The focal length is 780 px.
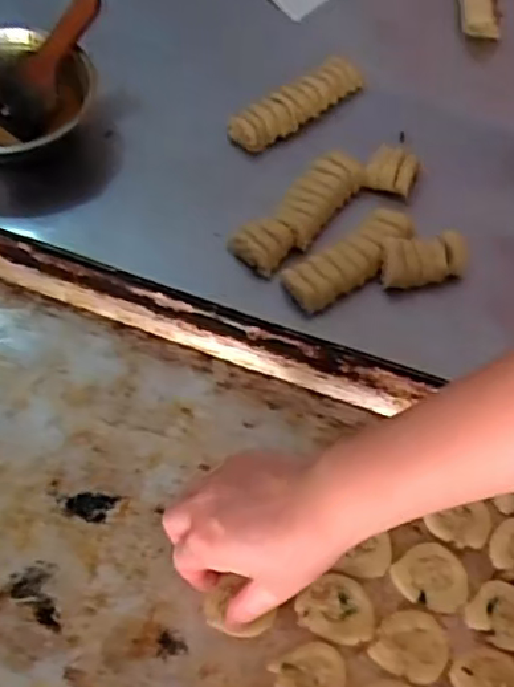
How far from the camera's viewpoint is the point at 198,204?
750 mm

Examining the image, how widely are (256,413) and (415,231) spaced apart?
0.23 metres

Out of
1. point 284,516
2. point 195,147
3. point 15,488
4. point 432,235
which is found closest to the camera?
point 284,516

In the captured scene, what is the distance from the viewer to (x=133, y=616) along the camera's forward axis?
51.5cm

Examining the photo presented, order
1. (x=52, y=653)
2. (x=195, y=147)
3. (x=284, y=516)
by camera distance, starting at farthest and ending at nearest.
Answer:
(x=195, y=147)
(x=52, y=653)
(x=284, y=516)

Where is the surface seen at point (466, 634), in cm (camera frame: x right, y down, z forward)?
(14.0, 19.4, 50.0)

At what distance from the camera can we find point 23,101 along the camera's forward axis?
77.0cm

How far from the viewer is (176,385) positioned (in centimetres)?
61.1

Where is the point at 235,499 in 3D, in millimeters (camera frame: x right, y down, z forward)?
(-13, 93, 461)

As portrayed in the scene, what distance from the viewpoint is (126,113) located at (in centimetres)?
79.9

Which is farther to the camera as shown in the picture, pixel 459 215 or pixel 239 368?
pixel 459 215

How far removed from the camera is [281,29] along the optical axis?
0.90m

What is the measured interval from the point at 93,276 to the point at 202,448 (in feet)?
0.53

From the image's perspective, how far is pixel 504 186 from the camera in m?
0.75

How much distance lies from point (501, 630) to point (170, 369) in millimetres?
311

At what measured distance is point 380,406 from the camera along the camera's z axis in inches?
23.08

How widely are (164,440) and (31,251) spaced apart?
18.9 centimetres

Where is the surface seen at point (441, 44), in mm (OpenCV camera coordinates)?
(205, -329, 885)

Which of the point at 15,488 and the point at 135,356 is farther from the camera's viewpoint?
the point at 135,356

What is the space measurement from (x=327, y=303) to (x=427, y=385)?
0.468 ft

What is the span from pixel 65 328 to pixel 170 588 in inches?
9.25

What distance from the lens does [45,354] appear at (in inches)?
24.70

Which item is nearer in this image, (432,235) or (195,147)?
(432,235)
